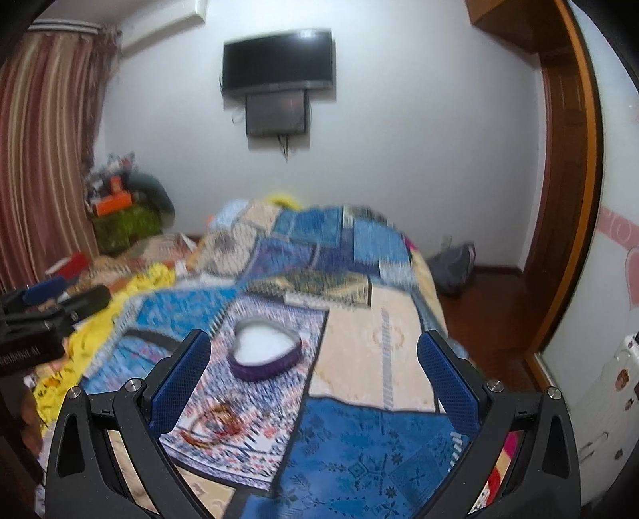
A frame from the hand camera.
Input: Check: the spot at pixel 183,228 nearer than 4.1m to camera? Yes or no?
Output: Yes
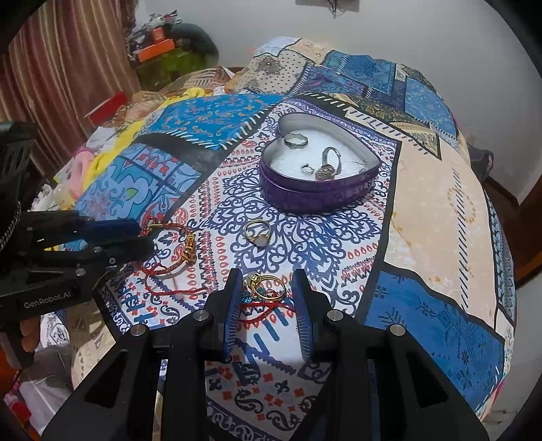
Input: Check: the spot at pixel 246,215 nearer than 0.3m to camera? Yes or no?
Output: Yes
